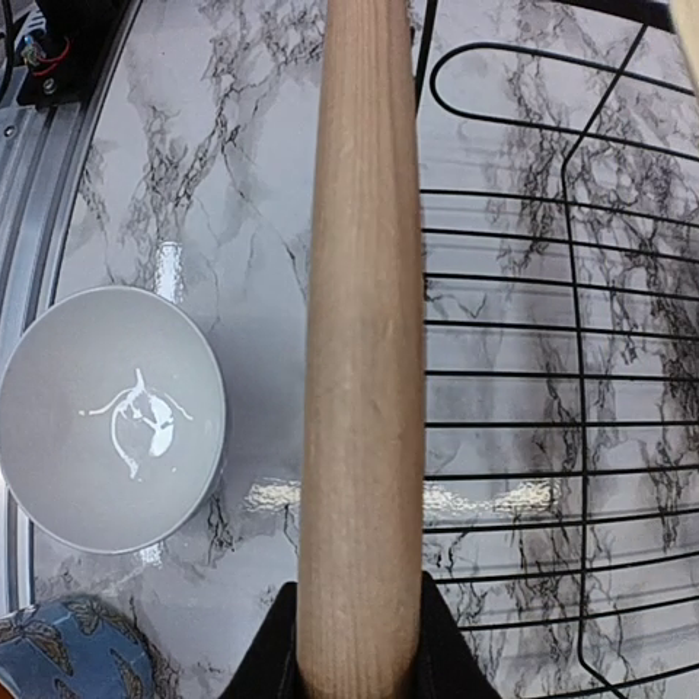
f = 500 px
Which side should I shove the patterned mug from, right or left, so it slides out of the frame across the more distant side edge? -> left
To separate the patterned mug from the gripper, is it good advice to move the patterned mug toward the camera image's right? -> no
